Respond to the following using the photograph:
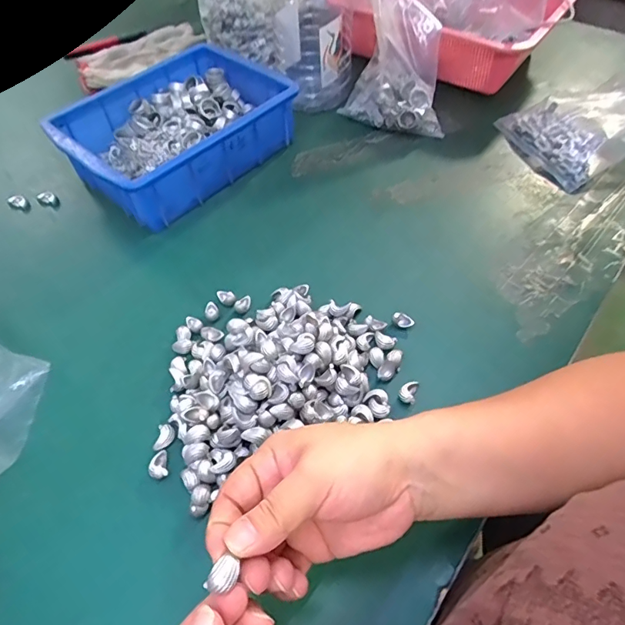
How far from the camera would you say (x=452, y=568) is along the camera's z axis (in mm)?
302

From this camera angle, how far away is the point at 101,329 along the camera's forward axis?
42.2cm

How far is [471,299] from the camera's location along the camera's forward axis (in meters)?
0.43

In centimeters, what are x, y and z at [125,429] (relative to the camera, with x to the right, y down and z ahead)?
(-14.8, 9.2, 36.6)

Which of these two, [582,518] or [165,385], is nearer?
[582,518]

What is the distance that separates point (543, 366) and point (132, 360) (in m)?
0.35

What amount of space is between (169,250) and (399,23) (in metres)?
0.38

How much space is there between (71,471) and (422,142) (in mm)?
505

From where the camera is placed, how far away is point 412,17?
547 millimetres

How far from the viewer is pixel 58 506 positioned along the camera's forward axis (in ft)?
1.08

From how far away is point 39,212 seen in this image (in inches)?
20.69

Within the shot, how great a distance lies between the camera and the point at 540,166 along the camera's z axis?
53.2 centimetres

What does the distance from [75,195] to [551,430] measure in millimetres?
536

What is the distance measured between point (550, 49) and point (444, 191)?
1.046ft

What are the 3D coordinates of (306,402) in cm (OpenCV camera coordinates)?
(-0.4, 6.9, 35.5)

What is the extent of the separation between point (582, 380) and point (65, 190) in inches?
21.90

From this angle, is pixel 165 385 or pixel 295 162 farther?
pixel 295 162

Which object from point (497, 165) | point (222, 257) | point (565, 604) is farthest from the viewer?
point (497, 165)

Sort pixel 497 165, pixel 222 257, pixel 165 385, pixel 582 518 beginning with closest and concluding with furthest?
1. pixel 582 518
2. pixel 165 385
3. pixel 222 257
4. pixel 497 165

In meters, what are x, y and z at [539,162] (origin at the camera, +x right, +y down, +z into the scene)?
(0.262, -0.173, 0.534)

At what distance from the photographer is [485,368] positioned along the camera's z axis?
400 millimetres

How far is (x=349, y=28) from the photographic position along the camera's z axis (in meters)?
0.57

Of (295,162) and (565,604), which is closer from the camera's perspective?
(565,604)
